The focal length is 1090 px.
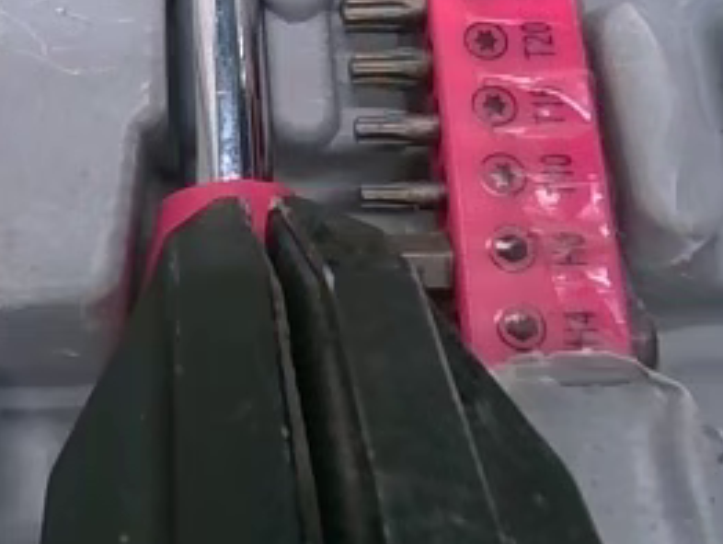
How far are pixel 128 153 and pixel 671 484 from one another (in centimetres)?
5.5

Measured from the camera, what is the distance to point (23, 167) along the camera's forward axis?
0.332 ft

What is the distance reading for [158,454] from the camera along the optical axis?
6.6 centimetres

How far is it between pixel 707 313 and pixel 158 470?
70 millimetres

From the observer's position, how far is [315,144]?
0.113 meters

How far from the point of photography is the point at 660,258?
110 mm

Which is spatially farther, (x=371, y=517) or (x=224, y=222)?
(x=224, y=222)

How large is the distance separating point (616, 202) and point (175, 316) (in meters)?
0.051

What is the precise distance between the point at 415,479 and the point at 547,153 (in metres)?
0.052

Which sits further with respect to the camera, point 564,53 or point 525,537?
point 564,53

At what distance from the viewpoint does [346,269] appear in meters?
0.085

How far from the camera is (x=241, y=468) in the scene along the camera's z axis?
0.064 metres

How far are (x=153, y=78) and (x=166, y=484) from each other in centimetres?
5.2

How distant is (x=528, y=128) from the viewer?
0.109m

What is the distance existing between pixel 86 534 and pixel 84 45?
0.191 feet

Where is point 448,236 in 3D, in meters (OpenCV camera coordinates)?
(0.008, -0.004, 0.110)

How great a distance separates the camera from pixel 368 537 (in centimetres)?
6.3

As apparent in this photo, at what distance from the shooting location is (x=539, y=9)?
4.44 inches

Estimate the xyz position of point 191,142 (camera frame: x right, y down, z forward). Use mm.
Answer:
(-17, -13, 107)

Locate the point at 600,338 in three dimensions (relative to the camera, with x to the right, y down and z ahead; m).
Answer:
(0.021, 0.006, 0.103)
